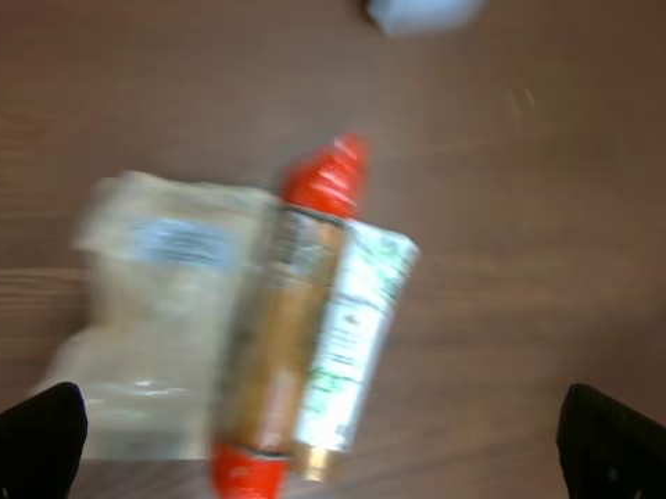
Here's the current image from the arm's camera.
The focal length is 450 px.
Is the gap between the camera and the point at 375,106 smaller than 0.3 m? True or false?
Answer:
false
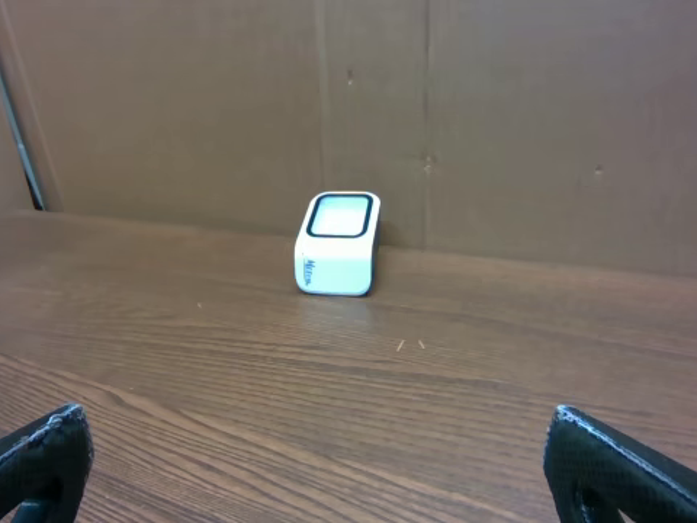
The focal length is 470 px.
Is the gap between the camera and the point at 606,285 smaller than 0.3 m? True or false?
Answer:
false
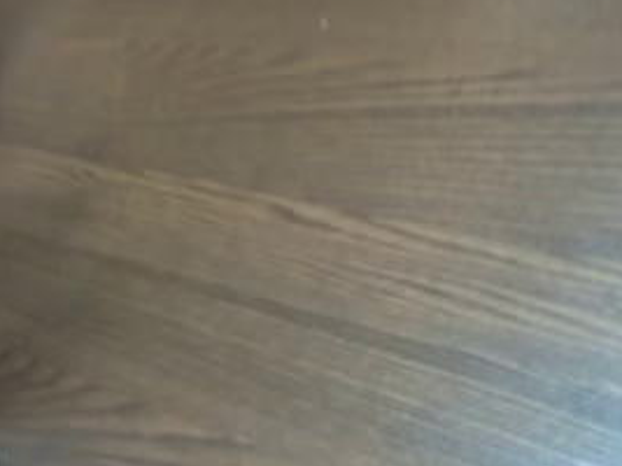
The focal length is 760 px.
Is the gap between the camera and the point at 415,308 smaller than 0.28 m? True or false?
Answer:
false
